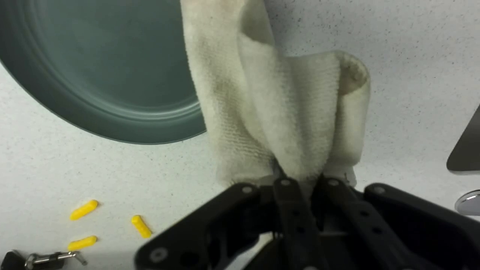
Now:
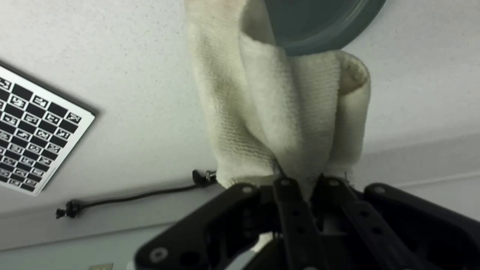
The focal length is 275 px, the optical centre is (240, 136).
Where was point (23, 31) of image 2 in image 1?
out of view
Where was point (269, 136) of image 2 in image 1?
moved
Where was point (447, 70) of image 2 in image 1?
hidden
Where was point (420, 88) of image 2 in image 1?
hidden
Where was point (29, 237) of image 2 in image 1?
out of view
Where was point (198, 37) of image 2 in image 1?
moved
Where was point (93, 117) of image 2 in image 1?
out of view
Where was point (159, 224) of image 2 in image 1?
out of view
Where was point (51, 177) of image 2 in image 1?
out of view
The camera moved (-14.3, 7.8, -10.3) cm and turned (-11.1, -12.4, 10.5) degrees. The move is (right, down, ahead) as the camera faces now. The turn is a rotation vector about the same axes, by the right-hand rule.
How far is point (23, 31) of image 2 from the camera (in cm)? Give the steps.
In image 1: out of view, so can't triangulate
Depth ~ 44.2 cm
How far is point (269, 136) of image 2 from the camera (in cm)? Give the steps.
In image 1: it moved, so can't triangulate
Depth ~ 14.8 cm
